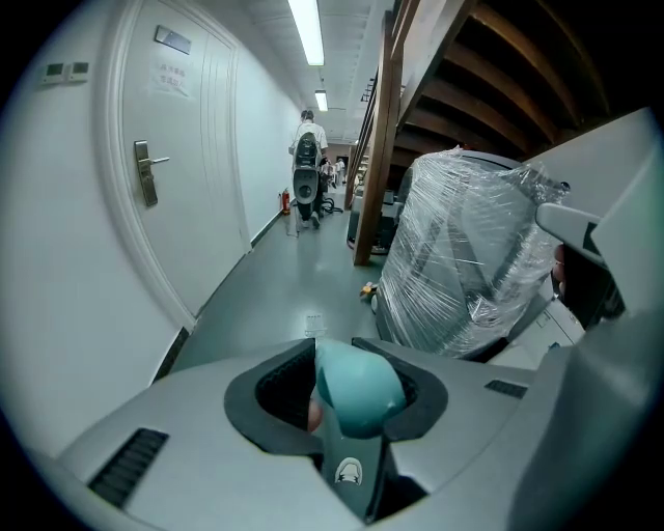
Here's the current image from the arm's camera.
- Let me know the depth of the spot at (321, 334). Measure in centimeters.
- Maybe 100.6 cm.
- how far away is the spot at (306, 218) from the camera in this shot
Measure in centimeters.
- Close to 238.9 cm.
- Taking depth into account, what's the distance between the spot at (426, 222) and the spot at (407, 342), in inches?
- My estimate is 22.5 in.
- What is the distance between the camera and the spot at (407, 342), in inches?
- 26.8 in or so.
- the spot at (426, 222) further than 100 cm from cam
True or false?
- false
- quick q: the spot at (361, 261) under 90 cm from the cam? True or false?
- false
